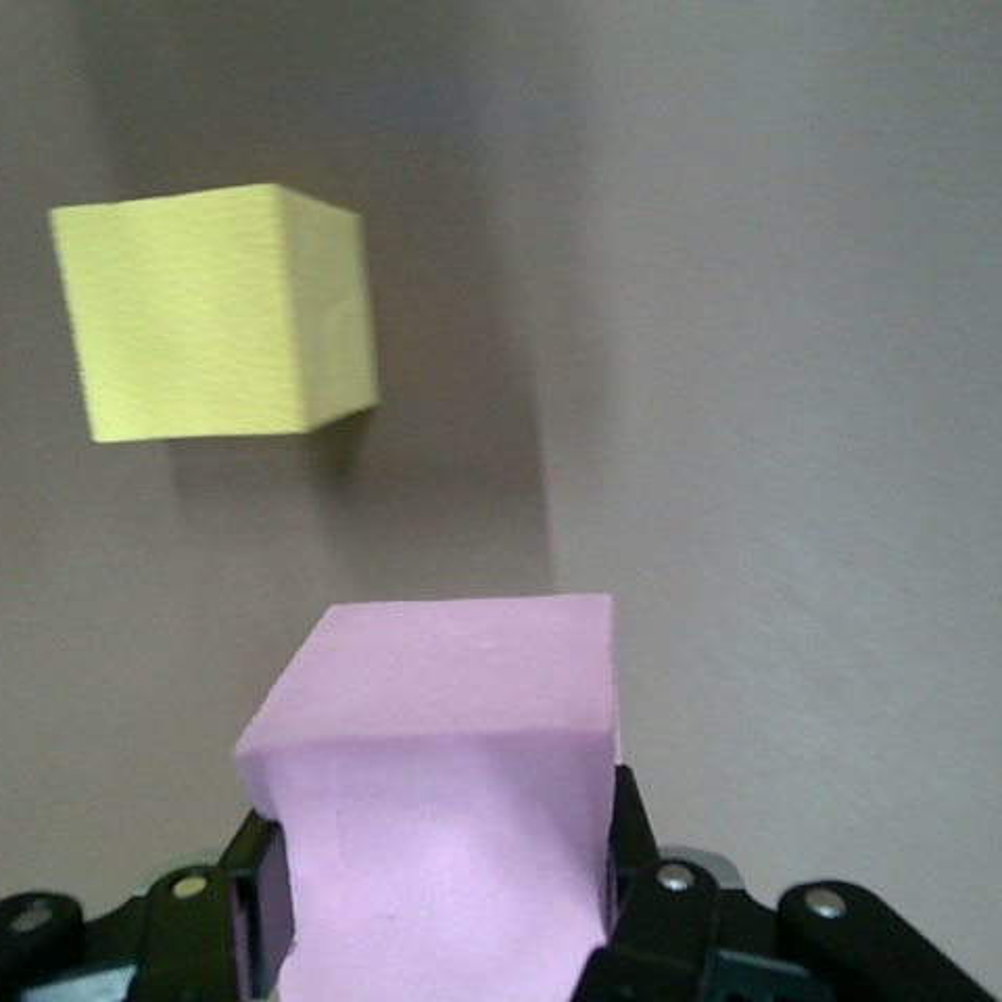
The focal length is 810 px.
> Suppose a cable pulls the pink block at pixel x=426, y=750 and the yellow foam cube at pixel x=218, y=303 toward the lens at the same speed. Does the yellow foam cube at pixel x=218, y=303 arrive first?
no
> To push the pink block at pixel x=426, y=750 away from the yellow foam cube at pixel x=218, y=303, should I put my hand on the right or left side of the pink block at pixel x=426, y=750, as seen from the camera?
left
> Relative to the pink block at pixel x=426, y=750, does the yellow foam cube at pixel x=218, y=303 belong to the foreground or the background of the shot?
the background
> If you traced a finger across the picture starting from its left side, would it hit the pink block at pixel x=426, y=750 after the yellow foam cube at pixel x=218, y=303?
yes
